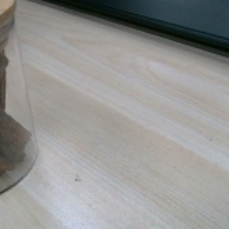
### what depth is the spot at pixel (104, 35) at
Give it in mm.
Approximately 292 mm

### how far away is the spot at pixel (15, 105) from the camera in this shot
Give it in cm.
Approximately 13.3 cm

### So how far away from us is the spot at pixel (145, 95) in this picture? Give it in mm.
Approximately 217 mm

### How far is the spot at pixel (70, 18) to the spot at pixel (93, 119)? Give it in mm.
Approximately 171 mm

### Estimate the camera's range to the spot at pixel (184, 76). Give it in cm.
Approximately 23.7 cm

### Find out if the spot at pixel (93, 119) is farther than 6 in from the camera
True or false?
True

